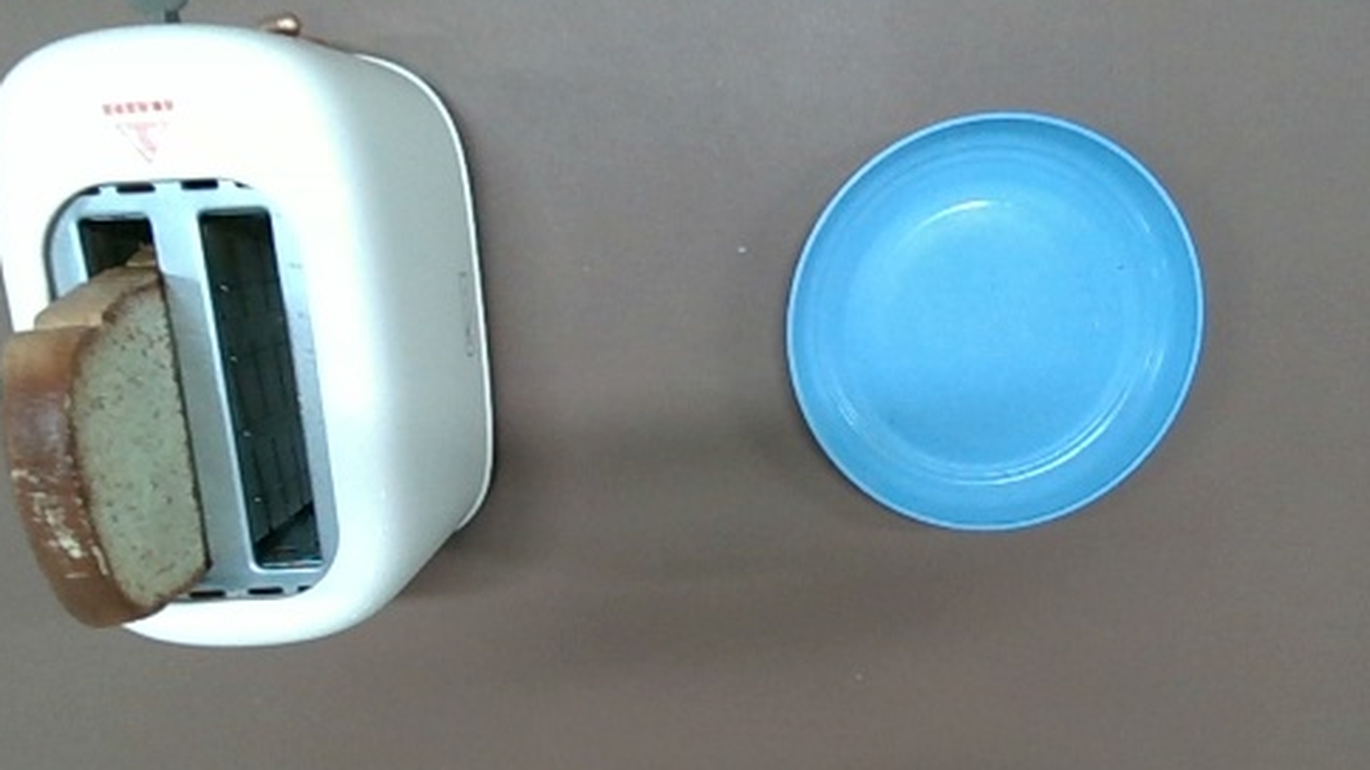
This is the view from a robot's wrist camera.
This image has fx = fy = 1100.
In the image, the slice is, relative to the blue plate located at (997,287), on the left.
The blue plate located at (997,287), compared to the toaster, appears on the right side in the image.
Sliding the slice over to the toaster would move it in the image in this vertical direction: up.
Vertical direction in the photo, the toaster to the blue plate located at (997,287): down.
